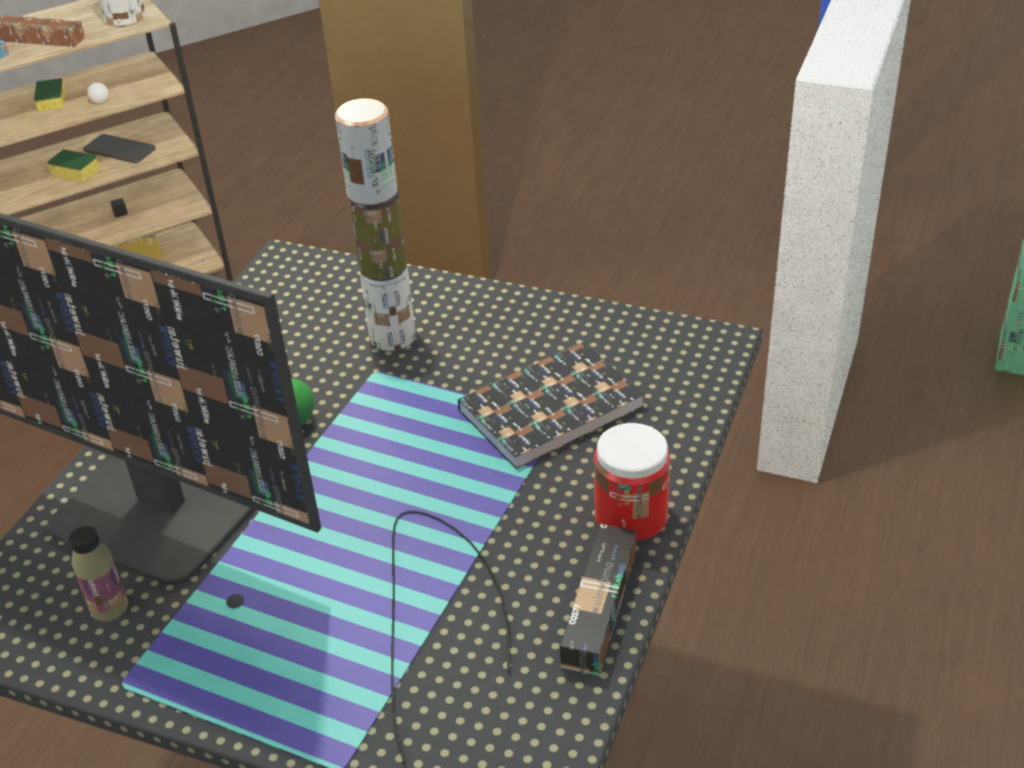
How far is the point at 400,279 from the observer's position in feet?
5.883

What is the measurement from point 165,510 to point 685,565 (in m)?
1.254

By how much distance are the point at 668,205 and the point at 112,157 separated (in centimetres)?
146.4

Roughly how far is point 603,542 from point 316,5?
141.46 inches

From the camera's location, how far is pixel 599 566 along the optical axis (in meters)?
1.488

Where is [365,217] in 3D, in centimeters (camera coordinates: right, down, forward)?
(-19.1, -21.7, 171.7)

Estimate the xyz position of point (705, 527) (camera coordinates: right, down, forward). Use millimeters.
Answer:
(392, 291, 2670)

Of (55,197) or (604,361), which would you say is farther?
(55,197)

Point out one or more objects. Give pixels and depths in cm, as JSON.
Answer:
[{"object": "book", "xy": [550, 404], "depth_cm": 172.5}]

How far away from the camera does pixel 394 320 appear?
1.826 meters

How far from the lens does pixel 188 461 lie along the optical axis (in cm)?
151.2

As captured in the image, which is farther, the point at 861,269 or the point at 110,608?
the point at 861,269

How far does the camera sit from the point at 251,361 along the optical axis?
133.8 centimetres

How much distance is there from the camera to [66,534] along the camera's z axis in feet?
5.263

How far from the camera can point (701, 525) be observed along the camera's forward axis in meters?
2.675

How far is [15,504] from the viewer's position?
9.240 feet

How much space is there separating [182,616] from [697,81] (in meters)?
3.042
